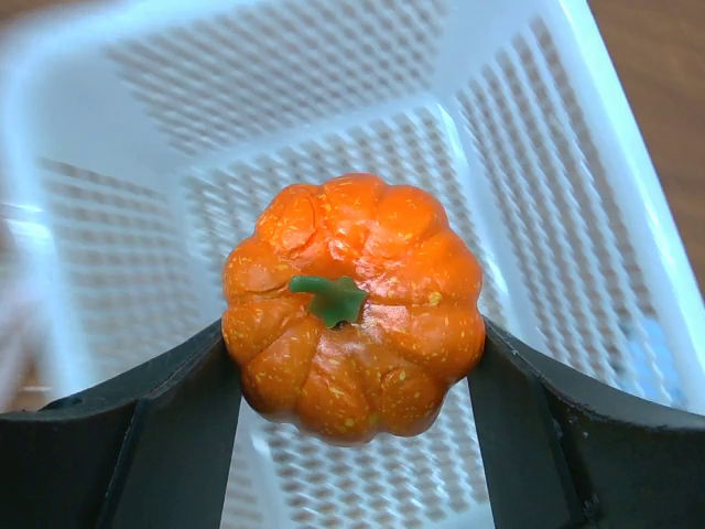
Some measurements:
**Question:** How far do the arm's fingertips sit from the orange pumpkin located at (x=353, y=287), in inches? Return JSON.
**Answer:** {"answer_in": 1.5}

